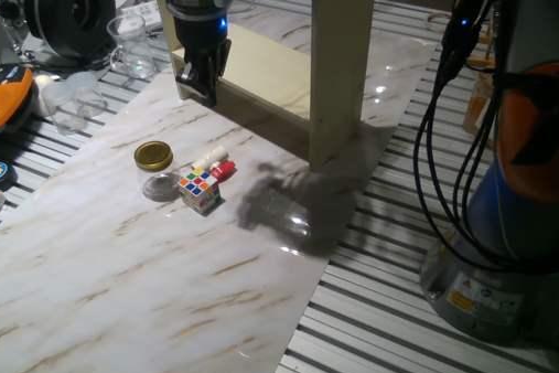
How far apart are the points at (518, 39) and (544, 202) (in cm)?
16.5
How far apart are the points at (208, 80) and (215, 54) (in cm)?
3.9
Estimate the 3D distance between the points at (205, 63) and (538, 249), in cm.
52.4
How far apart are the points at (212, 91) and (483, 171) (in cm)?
42.9
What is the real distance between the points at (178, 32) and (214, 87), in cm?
12.0
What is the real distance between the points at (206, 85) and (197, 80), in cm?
2.0
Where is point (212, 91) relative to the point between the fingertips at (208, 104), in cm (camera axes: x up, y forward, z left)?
1.8, -1.9, -0.8
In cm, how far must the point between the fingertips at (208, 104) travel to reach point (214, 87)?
3.6
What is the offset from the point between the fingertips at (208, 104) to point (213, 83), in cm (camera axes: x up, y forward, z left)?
2.8, -2.9, -1.1
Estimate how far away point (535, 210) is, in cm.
53.0
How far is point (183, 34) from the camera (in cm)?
70.8
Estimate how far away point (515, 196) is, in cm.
53.5
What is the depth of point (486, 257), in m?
0.68
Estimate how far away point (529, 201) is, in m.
0.53
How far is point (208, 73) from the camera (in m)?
0.77
